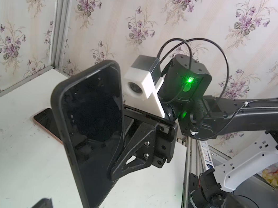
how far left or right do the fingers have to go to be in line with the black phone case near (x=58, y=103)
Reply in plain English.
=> To be in line with the black phone case near (x=58, y=103), the fingertips should slide 2.3 in left.
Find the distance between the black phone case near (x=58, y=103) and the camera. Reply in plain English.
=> The black phone case near (x=58, y=103) appears at a camera distance of 4.9 in.
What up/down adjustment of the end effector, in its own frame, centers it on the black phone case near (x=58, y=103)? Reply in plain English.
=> For the arm to point straight at the black phone case near (x=58, y=103), its up/down shift in the gripper's own frame is 1.3 in up.
